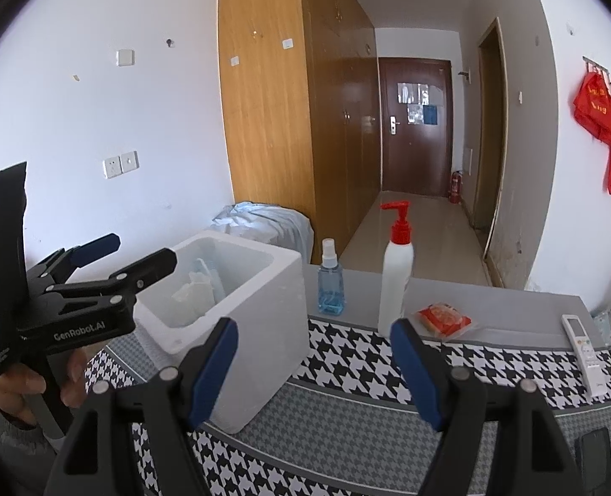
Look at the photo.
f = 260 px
Distance of the blue spray bottle seen at (330, 283) relative to the spot at pixel (176, 141), in cm?
121.9 cm

Tell me which of the spot at pixel (489, 87) and the white pump bottle seen at (396, 287) sits nearer to the lens.
The white pump bottle seen at (396, 287)

From the camera, how far is the blue spray bottle seen at (330, 283), in cm?
39.7 cm

If you measured from the camera, how much farther would the red packet seen at (443, 320) be than the table seen at (355, 422), in cm?
9.8 cm

Estimate the true distance between the spot at pixel (264, 469) and the white pump bottle seen at (396, 287). In cm, please.
27.6 cm

Estimate depth: the spot at pixel (176, 141). In cm, please.
115.9 cm

